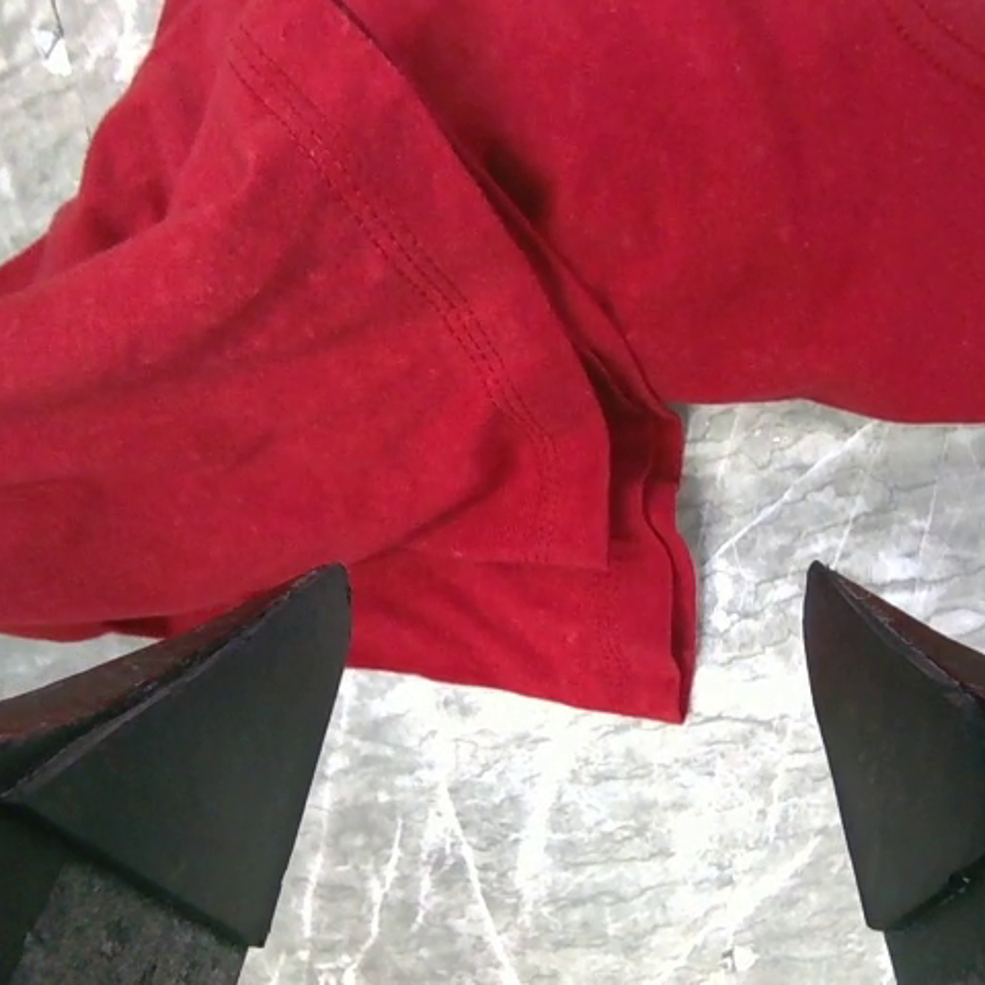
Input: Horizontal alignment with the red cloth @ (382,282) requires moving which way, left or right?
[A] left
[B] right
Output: A
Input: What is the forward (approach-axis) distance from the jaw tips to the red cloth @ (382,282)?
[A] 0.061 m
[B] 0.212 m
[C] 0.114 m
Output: A
